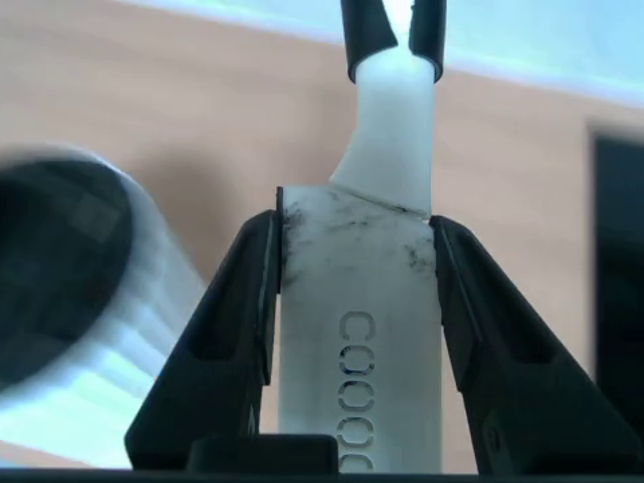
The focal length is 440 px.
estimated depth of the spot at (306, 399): 12 centimetres
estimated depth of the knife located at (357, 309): 12 centimetres
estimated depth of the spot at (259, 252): 11 centimetres
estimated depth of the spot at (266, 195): 52 centimetres
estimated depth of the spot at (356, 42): 15 centimetres
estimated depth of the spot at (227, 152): 55 centimetres
